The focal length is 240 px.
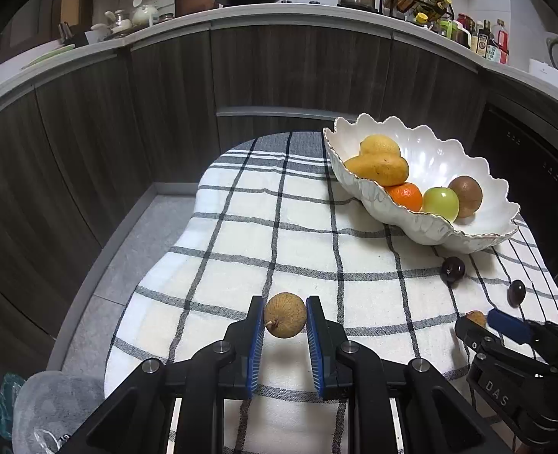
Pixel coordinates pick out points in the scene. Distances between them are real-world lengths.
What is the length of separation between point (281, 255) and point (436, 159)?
0.323 m

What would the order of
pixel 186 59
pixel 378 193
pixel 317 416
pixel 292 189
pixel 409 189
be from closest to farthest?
pixel 317 416 < pixel 378 193 < pixel 409 189 < pixel 292 189 < pixel 186 59

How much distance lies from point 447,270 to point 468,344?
8.6 cm

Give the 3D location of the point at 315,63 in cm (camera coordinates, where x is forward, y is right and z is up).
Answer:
(61.9, 11.2, 53.0)

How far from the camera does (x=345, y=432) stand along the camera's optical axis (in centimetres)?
10.1

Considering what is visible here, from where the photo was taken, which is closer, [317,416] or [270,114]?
[317,416]

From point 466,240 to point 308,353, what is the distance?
6.58 inches

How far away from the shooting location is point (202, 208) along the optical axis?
0.858 feet

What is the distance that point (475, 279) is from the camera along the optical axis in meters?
0.189

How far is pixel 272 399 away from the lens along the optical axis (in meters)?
0.121

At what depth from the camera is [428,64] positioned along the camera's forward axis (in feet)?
1.718

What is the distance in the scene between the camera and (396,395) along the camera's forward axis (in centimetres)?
5.6

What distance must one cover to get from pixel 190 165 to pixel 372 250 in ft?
2.999

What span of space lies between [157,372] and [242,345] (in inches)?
1.24

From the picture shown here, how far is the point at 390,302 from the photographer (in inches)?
6.94

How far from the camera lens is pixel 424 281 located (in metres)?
0.191

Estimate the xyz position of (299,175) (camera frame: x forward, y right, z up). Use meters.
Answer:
(0.316, 0.028, 0.070)

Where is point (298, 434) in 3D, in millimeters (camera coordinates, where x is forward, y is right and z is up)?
(102, 11, -126)

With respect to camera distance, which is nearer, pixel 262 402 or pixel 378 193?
pixel 262 402

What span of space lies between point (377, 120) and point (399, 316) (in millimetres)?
756

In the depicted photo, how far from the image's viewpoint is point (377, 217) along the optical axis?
215 millimetres

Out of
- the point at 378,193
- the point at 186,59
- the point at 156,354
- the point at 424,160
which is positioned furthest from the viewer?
the point at 186,59

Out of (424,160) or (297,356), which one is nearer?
(297,356)
